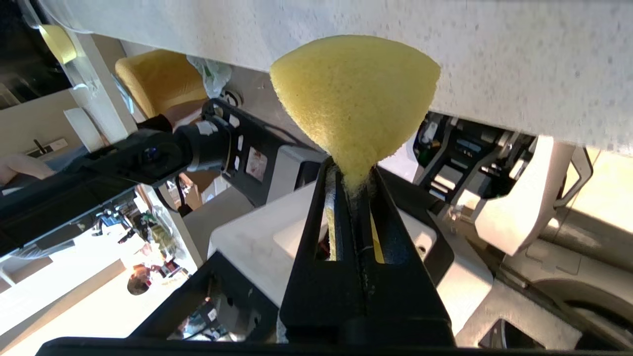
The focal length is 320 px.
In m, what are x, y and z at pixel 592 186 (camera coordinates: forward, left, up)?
(1.003, -0.876, -0.023)

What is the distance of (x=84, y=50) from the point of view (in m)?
0.99

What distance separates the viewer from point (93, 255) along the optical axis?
365.0cm

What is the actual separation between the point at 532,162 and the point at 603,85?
74.1 centimetres

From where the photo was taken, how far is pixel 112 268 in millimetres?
3600

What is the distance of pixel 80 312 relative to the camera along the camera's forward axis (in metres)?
3.25

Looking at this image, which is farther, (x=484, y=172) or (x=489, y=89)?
(x=484, y=172)

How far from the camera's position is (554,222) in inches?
44.21

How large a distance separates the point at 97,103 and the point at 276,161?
3.336 feet

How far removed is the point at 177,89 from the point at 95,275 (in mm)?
2683

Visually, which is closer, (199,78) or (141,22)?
(141,22)

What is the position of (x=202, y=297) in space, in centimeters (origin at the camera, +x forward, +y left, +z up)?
(29.6, 10.8, -11.1)

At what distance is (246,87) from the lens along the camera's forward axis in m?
2.04

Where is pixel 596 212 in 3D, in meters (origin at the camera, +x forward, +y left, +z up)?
(1.027, -0.910, -0.111)

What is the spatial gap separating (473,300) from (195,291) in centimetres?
32.6

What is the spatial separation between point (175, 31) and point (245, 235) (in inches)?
16.45

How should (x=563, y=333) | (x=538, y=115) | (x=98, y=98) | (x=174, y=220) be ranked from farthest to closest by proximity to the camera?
(x=174, y=220) → (x=98, y=98) → (x=563, y=333) → (x=538, y=115)

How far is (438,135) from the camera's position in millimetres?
1028

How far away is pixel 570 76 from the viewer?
8.93 inches

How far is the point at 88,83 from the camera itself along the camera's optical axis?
1130mm

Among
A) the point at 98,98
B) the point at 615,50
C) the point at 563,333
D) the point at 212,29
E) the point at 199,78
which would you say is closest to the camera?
the point at 615,50

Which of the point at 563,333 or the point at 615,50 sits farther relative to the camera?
the point at 563,333

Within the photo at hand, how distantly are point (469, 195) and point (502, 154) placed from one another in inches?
7.93
